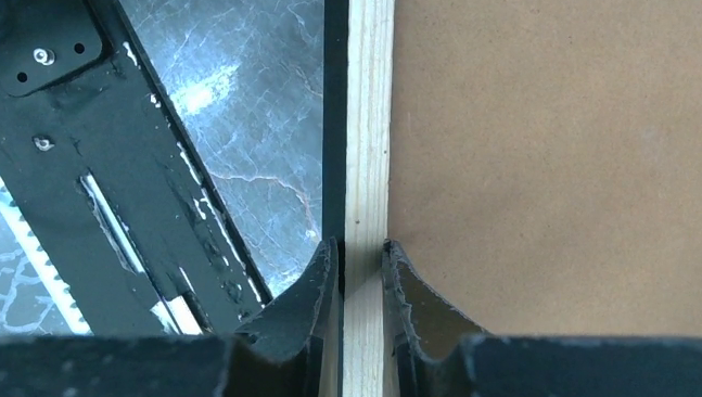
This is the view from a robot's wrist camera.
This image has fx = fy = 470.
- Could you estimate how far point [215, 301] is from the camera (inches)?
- It's about 12.6 inches away.
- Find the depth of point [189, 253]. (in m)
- Point [189, 253] sits about 0.314 metres away.
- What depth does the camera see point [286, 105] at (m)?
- Point [286, 105] sits about 0.299 metres away.
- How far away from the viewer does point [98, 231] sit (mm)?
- Roughly 311 millimetres.
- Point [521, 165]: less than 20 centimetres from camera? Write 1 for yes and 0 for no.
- 1
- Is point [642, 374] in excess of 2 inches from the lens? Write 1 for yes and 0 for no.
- 0
